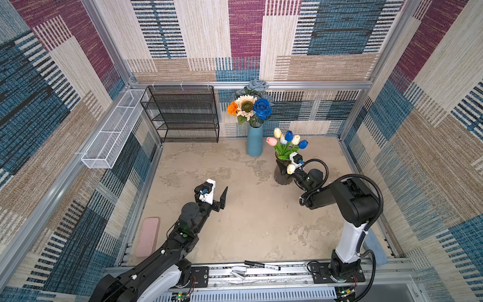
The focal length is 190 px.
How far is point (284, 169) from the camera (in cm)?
85.4
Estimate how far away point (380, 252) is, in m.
0.78
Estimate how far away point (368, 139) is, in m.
1.03
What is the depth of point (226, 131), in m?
1.24
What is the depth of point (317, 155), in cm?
115.6
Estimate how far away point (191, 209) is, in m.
0.61
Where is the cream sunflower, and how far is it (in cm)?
(245, 106), 78.0 cm
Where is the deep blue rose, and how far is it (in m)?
(263, 108), 0.706 m
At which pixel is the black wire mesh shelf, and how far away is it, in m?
(183, 114), 1.130 m
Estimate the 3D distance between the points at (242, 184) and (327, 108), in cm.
67.7
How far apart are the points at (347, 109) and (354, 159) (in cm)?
30.5
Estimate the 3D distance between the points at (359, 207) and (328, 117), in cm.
79.8
